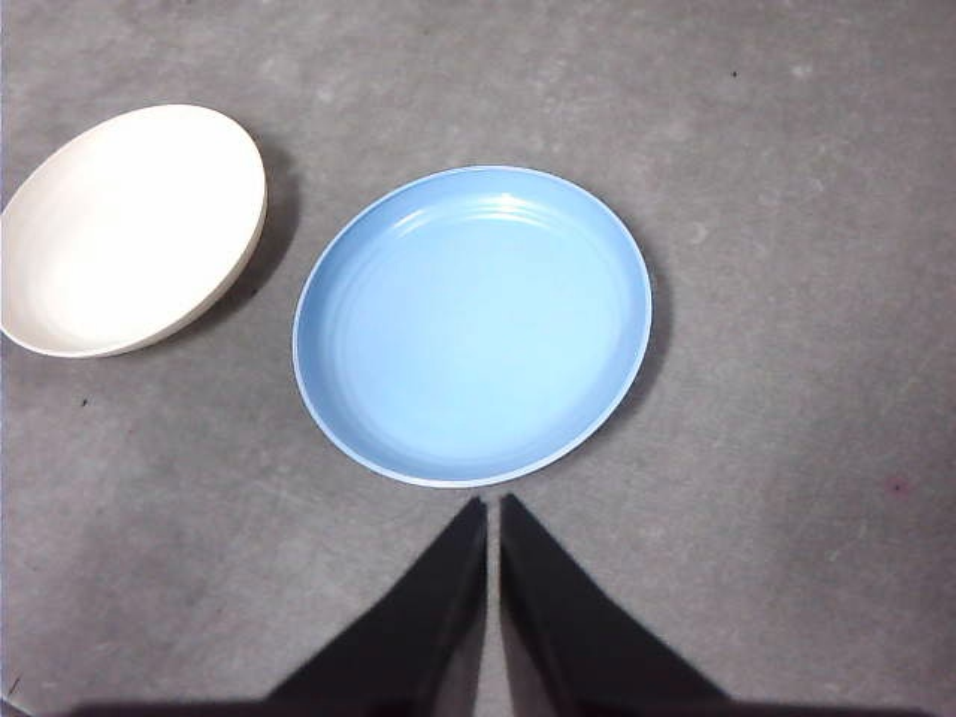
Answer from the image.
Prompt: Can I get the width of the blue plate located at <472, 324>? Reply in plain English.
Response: Best guess: 7.8 inches.

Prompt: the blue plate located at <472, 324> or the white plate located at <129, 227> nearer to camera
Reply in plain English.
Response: The blue plate is closer.

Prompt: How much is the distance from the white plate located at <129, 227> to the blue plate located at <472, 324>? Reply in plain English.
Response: Around 9.8 inches.

